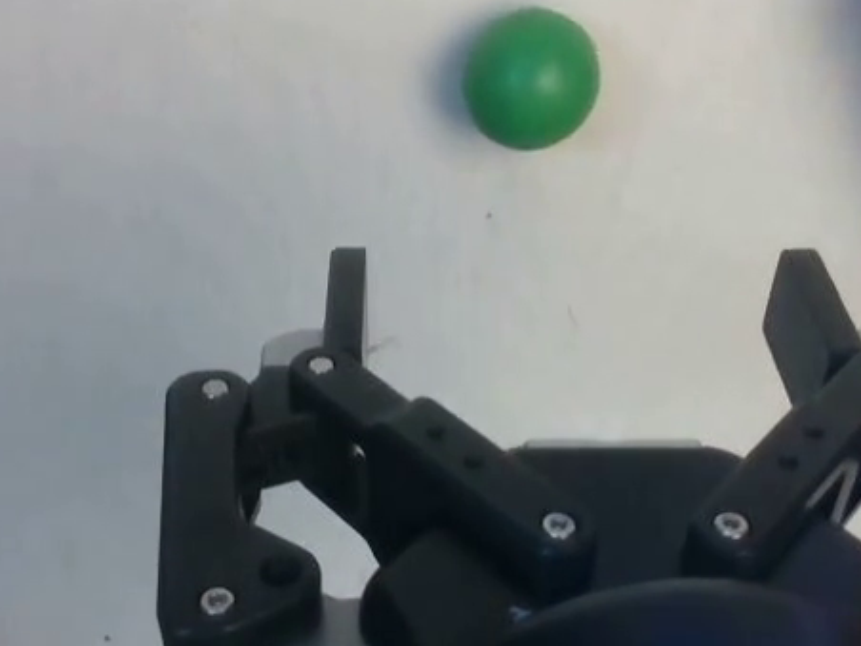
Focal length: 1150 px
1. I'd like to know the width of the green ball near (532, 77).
Roughly 44 millimeters.
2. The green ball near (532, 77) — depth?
Roughly 361 millimeters.
